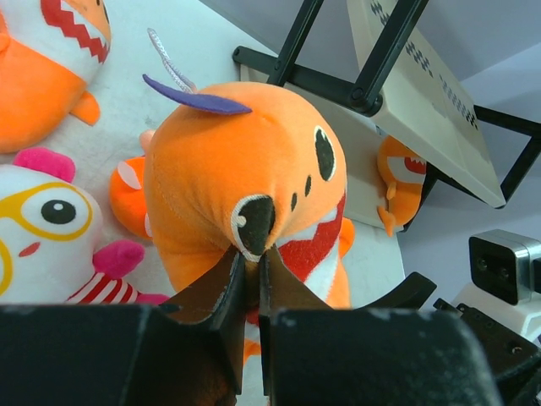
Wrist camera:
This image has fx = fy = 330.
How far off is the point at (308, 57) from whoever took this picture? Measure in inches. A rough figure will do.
28 in
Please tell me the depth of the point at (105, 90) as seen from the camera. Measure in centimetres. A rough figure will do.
37 cm
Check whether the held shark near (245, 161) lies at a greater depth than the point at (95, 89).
nope
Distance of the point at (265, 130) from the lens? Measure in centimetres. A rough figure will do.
12 cm
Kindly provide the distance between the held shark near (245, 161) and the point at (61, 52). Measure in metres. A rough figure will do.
0.26 m
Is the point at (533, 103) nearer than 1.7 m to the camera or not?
yep
